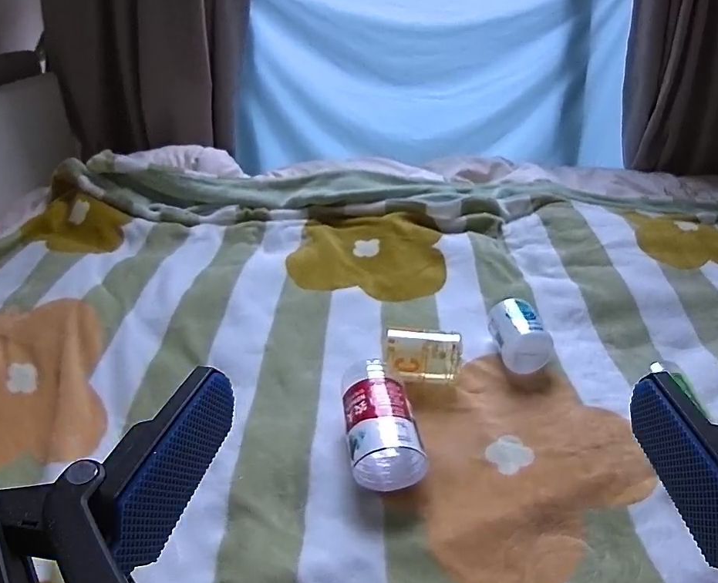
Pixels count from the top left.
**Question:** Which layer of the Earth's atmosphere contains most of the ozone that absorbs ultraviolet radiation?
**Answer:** The stratosphere contains most of the ozone that absorbs ultraviolet radiation.

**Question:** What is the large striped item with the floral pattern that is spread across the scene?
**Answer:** It is a blanket covering a bed.

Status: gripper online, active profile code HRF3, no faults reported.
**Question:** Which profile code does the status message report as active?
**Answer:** The active profile code is HRF3.

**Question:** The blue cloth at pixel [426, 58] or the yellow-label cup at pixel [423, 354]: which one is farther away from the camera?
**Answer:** the blue cloth

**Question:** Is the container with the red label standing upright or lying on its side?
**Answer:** Lying on its side

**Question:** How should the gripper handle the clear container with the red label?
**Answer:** It should close gently around the middle of the container, so that the thin plastic is not crushed.

